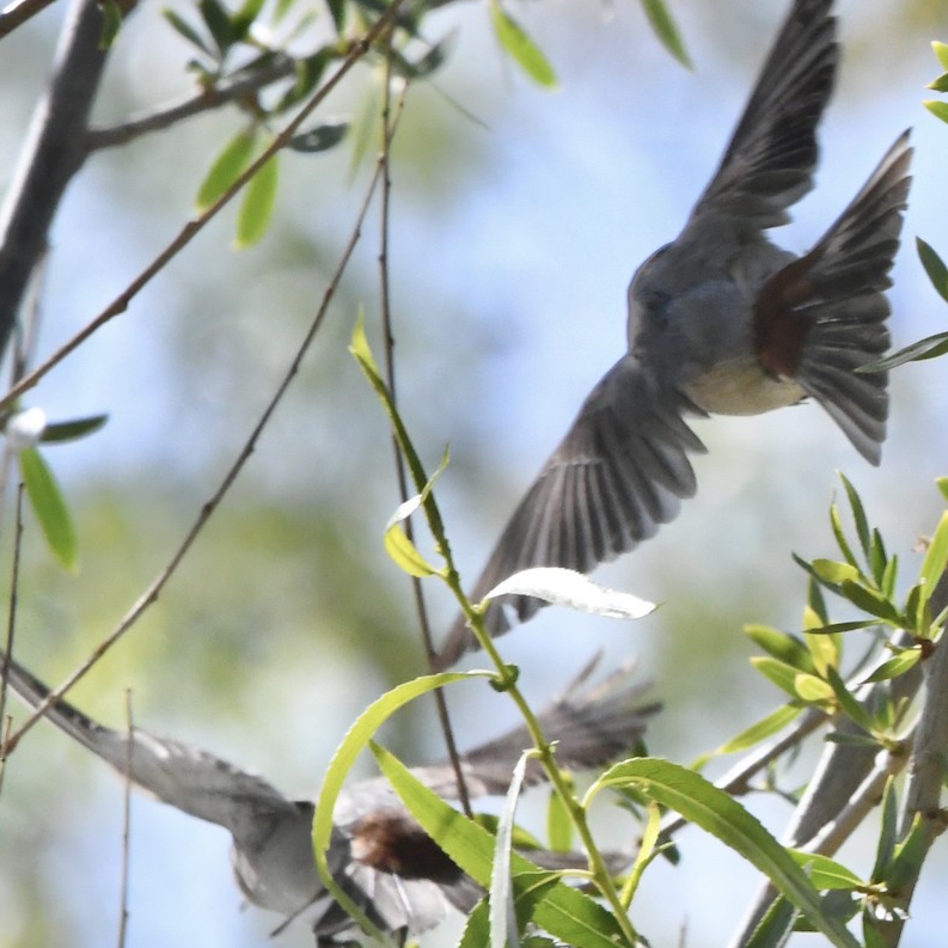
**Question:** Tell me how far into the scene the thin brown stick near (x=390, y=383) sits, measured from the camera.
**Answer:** 69.3 cm

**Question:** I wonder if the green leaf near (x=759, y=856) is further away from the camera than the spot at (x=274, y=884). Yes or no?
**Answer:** no

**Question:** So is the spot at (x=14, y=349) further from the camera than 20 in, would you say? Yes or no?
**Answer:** yes

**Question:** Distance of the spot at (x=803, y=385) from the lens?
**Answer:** 98.4 cm

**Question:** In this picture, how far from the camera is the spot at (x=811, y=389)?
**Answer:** 97.9 cm

